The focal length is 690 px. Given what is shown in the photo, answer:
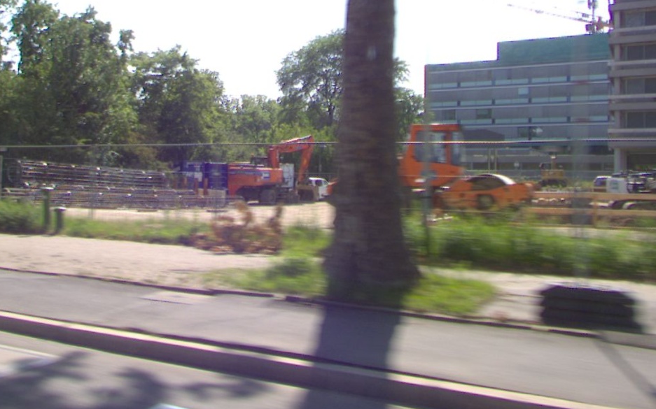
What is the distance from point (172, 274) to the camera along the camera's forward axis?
30.7 feet

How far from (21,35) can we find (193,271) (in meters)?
37.2

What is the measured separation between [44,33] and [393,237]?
131 ft

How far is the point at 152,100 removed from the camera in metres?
47.1

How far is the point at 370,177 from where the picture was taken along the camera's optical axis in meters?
8.04

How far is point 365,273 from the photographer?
8024mm

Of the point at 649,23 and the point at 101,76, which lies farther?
the point at 649,23

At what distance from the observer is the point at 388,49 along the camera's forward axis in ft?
26.5

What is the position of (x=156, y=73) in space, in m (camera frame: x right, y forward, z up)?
(-12.01, 46.58, 8.81)

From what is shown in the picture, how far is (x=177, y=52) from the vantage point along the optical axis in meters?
48.5

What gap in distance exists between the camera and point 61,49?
34.4m

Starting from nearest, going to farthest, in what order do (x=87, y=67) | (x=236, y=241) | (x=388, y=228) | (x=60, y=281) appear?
1. (x=388, y=228)
2. (x=60, y=281)
3. (x=236, y=241)
4. (x=87, y=67)

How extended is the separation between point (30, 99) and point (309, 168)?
109 feet

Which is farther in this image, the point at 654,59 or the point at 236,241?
the point at 654,59

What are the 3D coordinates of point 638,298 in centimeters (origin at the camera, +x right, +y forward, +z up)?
(347, 874, -101)

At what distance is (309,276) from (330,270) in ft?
0.83

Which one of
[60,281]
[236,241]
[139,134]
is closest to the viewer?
[60,281]

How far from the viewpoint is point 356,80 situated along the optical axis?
806cm

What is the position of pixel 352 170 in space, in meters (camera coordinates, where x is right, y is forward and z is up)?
(0.26, 8.13, 0.38)

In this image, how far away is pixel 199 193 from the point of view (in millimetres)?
41436

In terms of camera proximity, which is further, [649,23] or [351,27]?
[649,23]

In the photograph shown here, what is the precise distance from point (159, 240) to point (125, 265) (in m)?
2.77

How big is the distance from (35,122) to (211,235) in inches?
921
